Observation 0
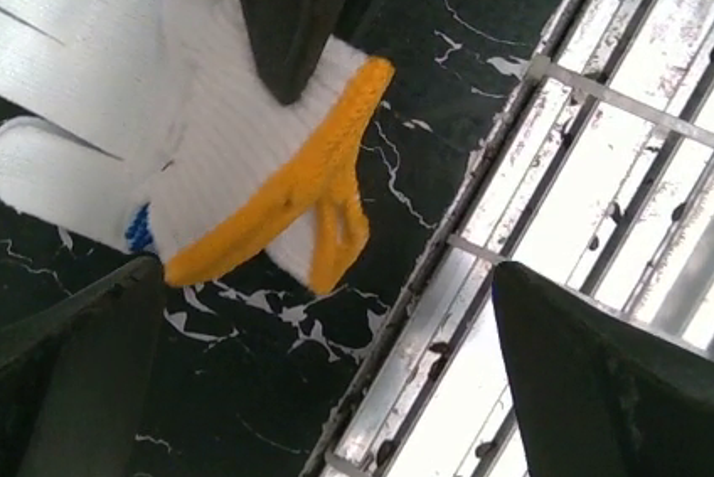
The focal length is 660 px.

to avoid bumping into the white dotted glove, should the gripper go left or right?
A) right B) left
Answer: A
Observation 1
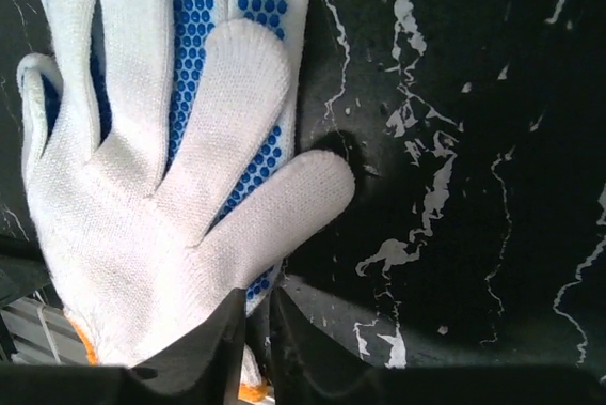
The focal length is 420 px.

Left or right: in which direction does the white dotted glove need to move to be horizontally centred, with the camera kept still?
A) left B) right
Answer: B
